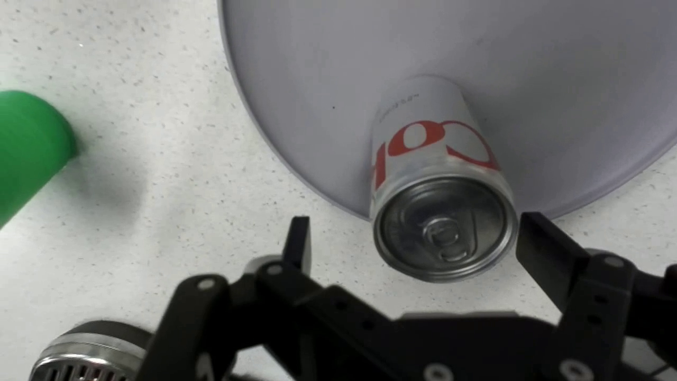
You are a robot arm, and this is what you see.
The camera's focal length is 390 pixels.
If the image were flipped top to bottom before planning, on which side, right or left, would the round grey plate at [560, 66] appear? Right.
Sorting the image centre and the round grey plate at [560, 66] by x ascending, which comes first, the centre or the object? The centre.
